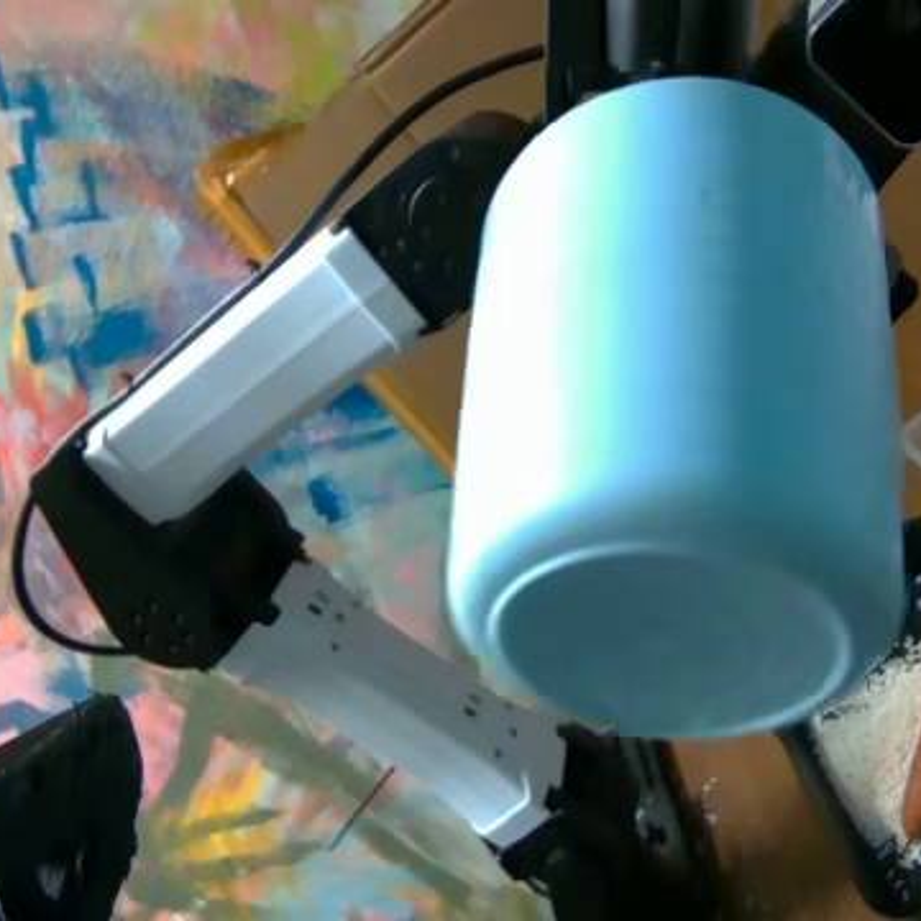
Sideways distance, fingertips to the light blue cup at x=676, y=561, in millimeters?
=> Right 15 mm
